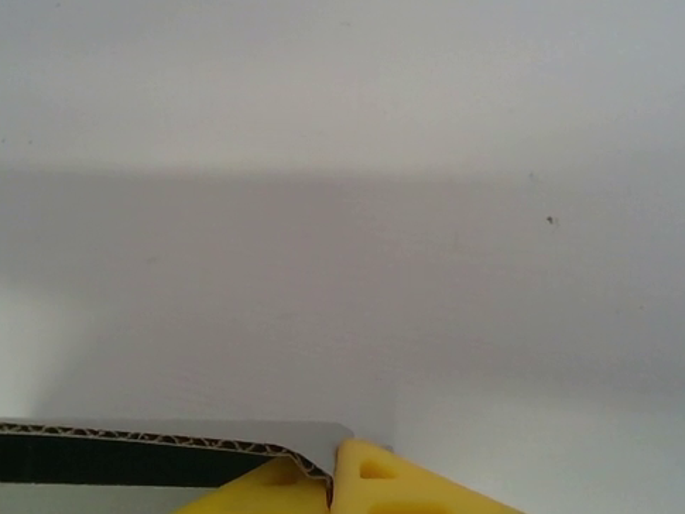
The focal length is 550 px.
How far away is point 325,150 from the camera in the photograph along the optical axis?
24.3 cm

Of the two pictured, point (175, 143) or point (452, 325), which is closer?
point (452, 325)

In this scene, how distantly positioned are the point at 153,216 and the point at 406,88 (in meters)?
0.127

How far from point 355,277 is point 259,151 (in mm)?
74

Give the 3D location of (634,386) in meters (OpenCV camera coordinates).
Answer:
(0.103, 0.046, 0.199)

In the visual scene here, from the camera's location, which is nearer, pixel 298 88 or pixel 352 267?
pixel 352 267

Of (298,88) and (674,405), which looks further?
(298,88)

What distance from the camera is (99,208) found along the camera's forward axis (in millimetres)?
250

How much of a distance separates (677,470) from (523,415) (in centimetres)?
5.1

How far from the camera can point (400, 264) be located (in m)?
0.223

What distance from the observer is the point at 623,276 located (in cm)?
21.0

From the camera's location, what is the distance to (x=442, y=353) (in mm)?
211

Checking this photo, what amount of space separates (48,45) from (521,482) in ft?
0.992

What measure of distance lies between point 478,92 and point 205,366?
0.163 meters

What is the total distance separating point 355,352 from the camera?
0.705 feet

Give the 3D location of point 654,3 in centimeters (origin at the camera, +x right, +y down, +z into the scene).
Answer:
(13.3, -10.9, 24.2)

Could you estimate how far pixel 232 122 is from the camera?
0.832ft

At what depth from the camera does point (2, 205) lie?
0.258 m

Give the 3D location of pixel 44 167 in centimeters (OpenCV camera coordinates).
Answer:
(-14.5, -4.4, 26.1)

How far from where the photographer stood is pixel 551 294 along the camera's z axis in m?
0.212

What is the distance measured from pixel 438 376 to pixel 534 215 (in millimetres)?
74
